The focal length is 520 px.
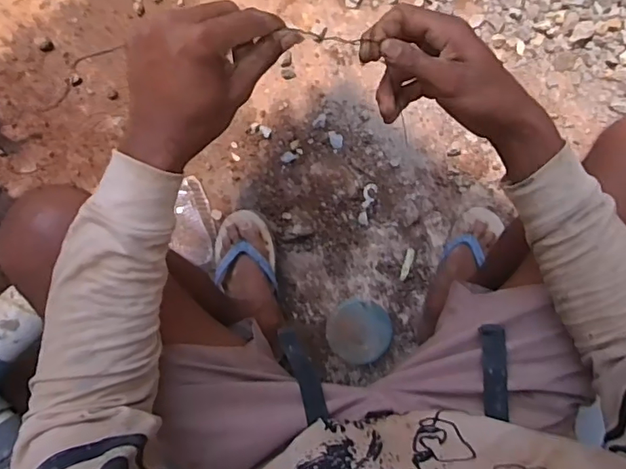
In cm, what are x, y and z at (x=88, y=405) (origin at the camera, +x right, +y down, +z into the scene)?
(-17.0, 12.9, 39.5)

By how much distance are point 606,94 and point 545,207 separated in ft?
2.123

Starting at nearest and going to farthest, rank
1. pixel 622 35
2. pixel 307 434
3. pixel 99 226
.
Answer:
pixel 99 226 → pixel 307 434 → pixel 622 35

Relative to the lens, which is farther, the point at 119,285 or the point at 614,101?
the point at 614,101

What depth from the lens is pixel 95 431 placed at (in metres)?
0.388

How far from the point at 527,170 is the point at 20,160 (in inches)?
36.61

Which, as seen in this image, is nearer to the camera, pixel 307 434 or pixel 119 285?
pixel 119 285

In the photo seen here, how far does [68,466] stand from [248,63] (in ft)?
1.000

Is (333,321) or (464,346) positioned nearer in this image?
(464,346)

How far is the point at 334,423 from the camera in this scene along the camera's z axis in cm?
47.1

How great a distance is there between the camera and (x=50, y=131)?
991 millimetres

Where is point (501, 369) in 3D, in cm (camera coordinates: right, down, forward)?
(19.6, 14.0, 53.3)

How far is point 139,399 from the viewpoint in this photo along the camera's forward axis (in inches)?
16.73

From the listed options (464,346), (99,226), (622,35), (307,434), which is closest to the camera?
(99,226)

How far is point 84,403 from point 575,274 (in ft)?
1.365

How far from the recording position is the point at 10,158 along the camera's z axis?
3.254 feet

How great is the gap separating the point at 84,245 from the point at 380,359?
635mm

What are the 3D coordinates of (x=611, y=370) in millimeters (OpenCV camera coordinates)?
(257, 117, 440)

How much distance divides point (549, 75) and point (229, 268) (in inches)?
26.52

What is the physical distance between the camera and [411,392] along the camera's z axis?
568mm

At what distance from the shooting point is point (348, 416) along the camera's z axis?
1.713 ft

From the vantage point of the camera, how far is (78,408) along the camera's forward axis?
0.393 m

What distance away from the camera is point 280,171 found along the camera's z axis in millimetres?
946
